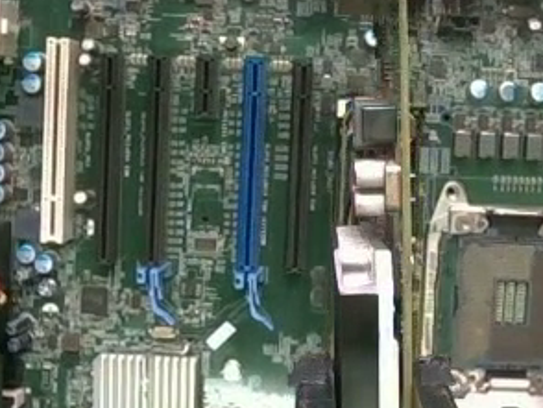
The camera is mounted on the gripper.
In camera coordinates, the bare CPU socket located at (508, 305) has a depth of 31.6 centimeters.
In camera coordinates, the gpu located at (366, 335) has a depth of 13.3 centimeters.
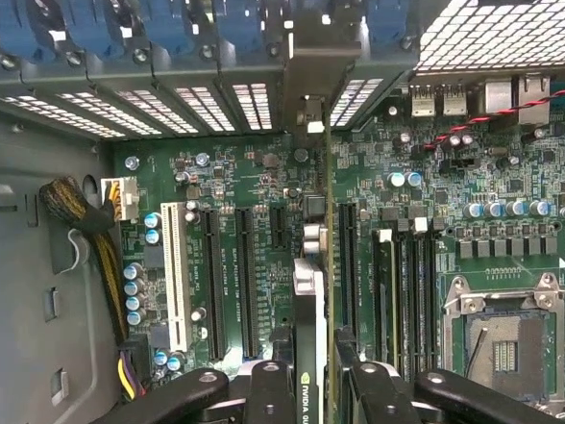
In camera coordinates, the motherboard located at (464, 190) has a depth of 22.6 centimeters.
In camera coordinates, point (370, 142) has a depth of 22.6 centimeters.
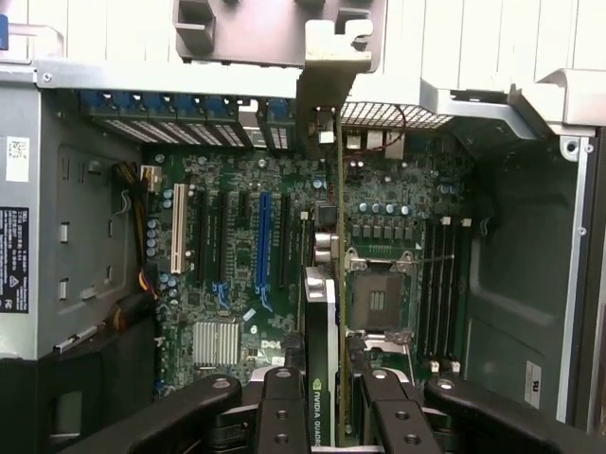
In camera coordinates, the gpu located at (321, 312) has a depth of 13.2 centimeters.
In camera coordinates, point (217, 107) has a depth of 24.7 centimeters.
